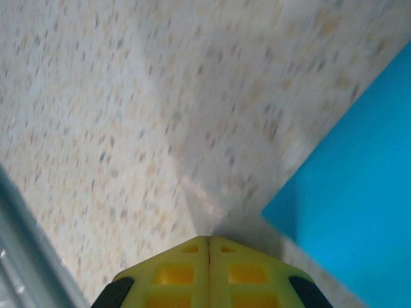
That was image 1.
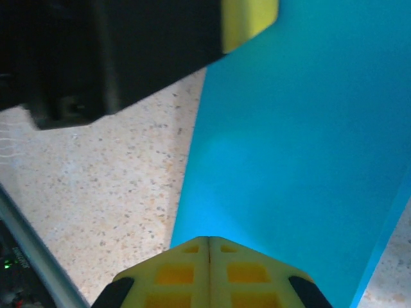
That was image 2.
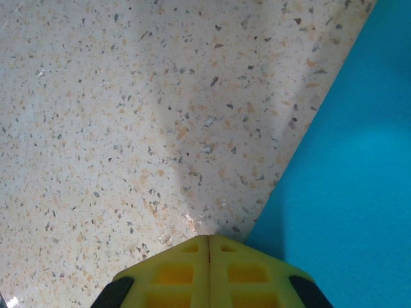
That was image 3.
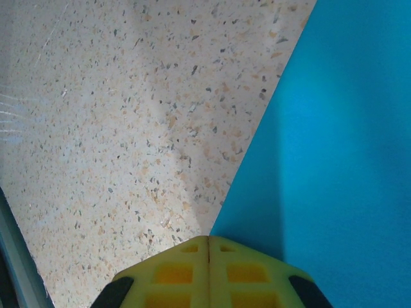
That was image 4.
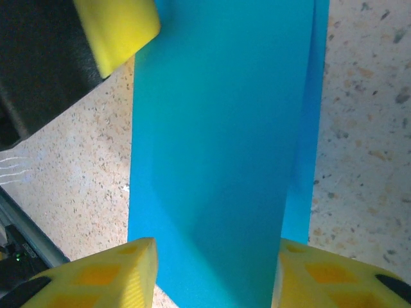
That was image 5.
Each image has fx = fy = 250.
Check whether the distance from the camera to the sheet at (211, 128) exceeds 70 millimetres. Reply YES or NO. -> YES
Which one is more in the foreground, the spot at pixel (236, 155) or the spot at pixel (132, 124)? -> the spot at pixel (236, 155)
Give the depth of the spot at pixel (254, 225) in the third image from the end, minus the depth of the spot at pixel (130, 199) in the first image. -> -28 millimetres
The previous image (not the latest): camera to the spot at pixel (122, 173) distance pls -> 137 millimetres
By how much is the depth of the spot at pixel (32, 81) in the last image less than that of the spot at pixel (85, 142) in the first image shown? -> 49 millimetres
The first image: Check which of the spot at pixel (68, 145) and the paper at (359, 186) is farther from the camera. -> the spot at pixel (68, 145)
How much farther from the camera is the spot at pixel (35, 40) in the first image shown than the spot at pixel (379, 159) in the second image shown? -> 60 millimetres
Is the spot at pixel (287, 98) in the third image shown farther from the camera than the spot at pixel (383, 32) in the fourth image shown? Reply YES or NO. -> YES
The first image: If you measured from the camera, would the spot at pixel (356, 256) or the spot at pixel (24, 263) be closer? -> the spot at pixel (356, 256)
